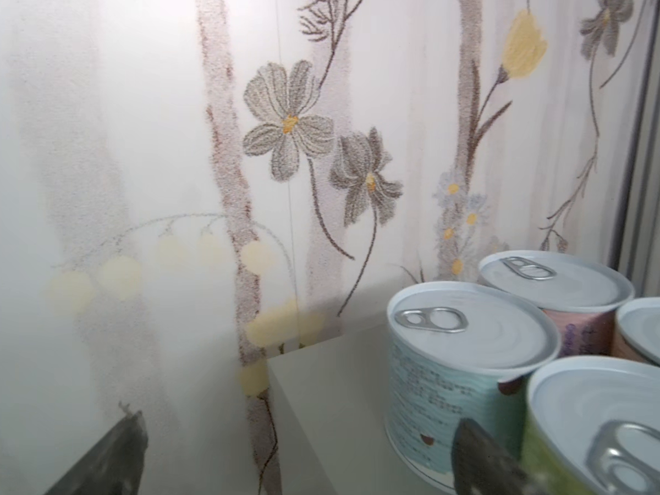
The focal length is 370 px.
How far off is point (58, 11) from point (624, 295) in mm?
382

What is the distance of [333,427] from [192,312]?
0.18 metres

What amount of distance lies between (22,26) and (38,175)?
0.303 ft

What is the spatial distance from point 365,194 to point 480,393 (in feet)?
0.87

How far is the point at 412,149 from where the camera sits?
1.370 ft

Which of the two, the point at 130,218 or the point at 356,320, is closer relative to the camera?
the point at 130,218

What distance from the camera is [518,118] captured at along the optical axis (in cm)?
49.1

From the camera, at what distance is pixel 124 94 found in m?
0.26

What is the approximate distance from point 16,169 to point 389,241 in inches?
13.79

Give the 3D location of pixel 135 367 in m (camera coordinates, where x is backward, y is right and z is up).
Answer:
(-0.314, -0.171, -0.097)

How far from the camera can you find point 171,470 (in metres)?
0.36

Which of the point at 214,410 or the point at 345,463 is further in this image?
the point at 214,410

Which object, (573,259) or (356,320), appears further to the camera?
(356,320)

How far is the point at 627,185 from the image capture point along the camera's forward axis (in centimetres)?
66.5

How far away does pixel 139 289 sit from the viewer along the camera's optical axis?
0.984 feet

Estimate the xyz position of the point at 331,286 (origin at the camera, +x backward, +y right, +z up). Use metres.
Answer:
(-0.407, 0.000, -0.038)

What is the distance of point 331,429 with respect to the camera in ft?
0.69

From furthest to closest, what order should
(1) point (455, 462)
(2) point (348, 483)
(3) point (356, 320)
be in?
(3) point (356, 320) > (2) point (348, 483) > (1) point (455, 462)

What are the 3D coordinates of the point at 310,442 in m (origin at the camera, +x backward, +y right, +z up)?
(-0.202, -0.011, -0.095)

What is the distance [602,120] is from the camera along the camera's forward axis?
0.58m

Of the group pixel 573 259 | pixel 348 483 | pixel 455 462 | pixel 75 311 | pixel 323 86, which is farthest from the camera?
pixel 323 86

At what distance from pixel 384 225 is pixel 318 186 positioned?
0.10 m

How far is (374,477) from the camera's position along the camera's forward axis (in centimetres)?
18.5
